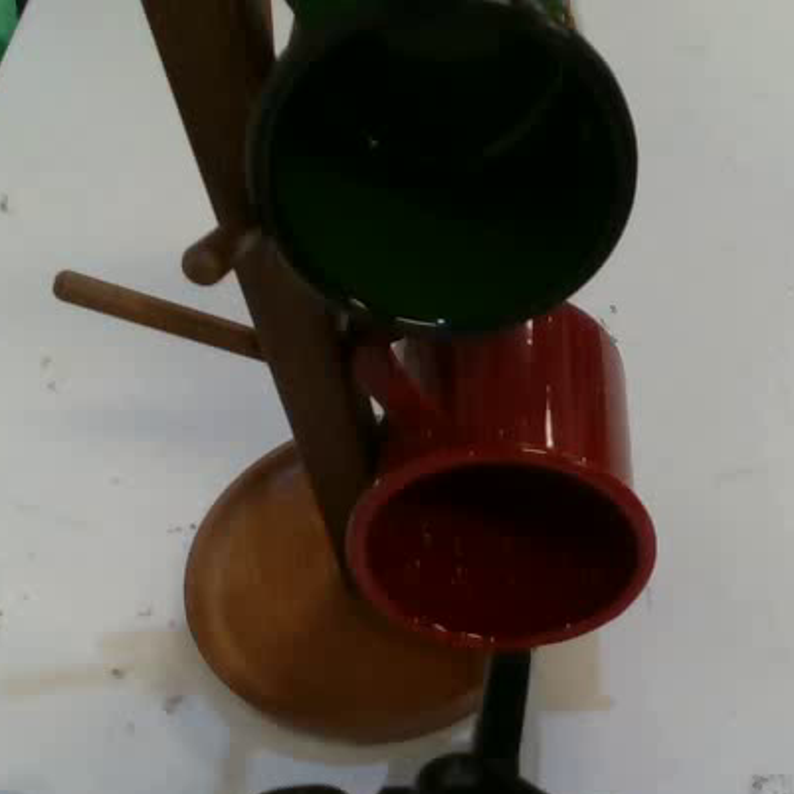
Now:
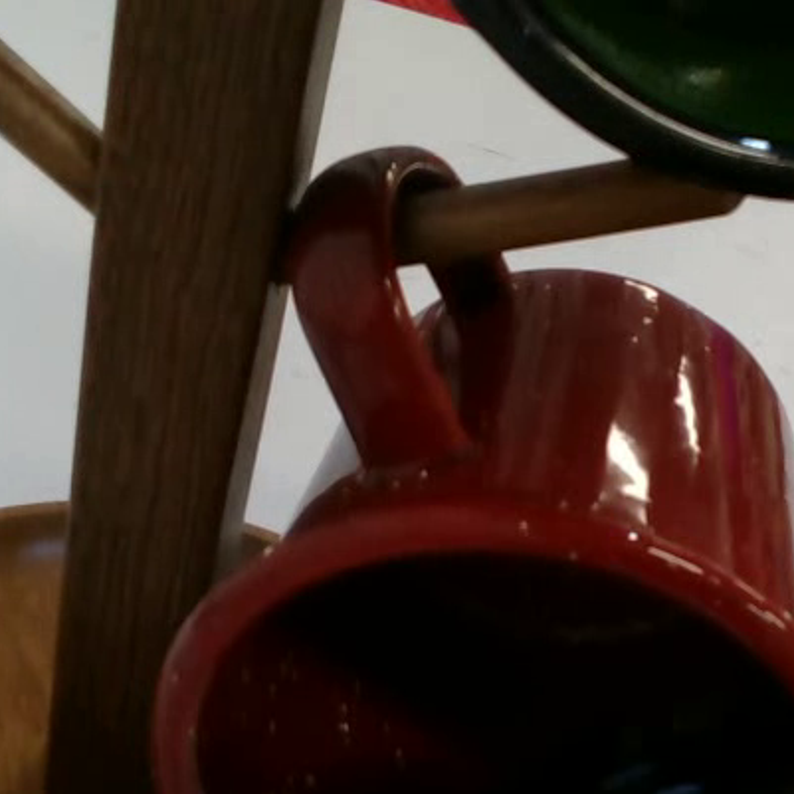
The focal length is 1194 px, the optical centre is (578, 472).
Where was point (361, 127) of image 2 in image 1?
hidden
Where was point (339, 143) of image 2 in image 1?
hidden
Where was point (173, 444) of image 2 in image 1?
[338, 436]
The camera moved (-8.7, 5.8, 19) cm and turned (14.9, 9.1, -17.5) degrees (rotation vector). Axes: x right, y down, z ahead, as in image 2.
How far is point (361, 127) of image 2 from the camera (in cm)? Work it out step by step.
Same point in image 1: hidden, so can't triangulate
Depth ≈ 55.6 cm
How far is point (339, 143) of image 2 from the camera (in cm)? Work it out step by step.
Same point in image 1: hidden, so can't triangulate
Depth ≈ 53.5 cm
